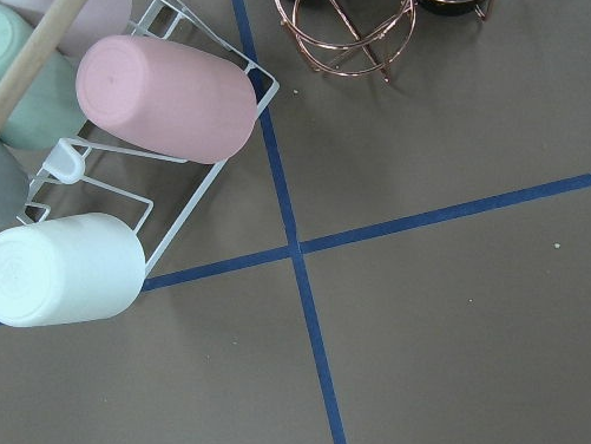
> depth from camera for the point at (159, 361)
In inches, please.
18.5 inches
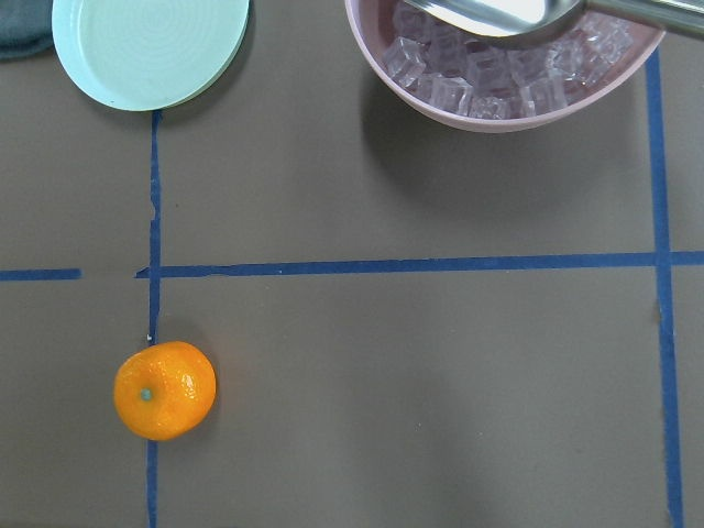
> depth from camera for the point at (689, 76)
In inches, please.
14.8 inches
